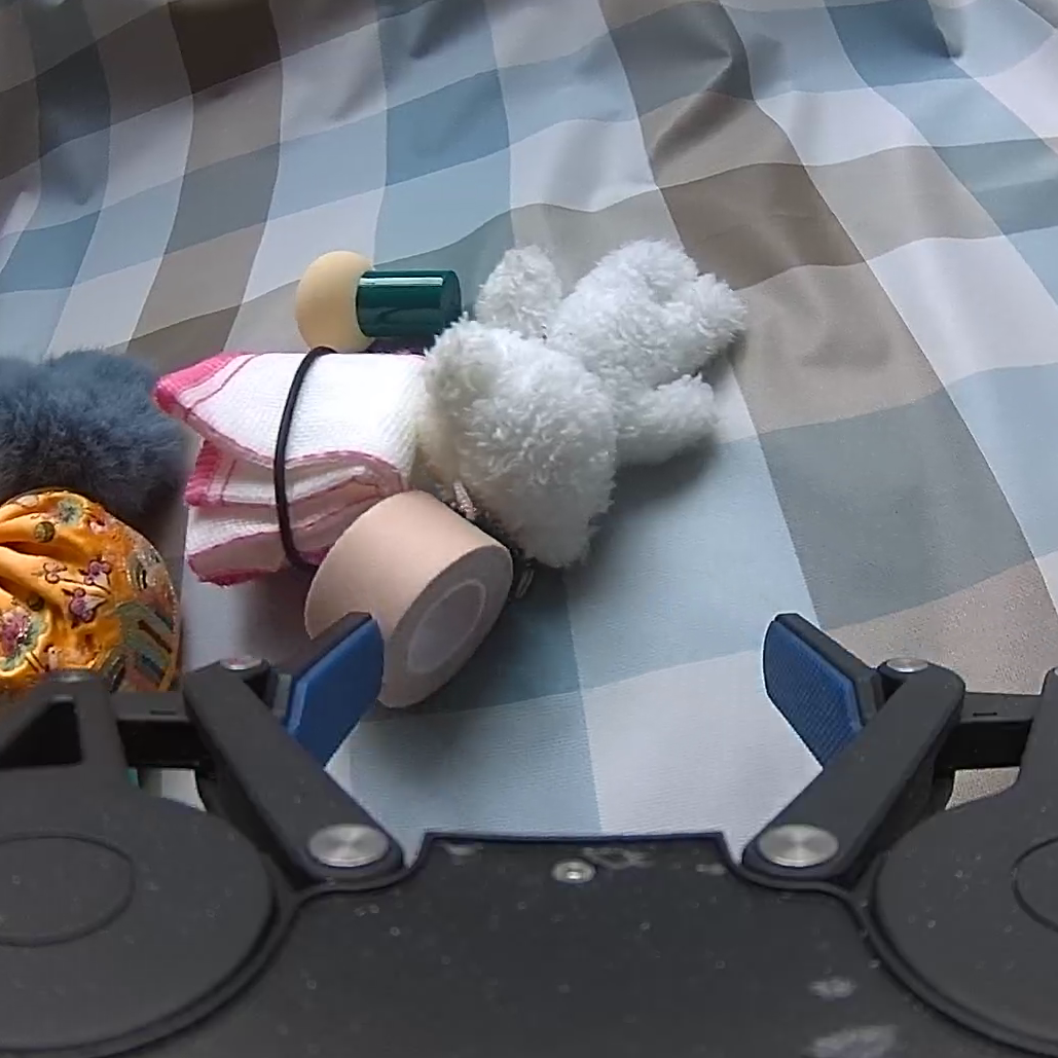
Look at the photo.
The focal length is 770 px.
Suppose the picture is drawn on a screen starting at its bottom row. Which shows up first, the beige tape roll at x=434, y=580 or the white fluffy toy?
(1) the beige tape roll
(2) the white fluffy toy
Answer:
1
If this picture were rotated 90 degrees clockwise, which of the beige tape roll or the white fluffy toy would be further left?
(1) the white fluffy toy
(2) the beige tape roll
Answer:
2
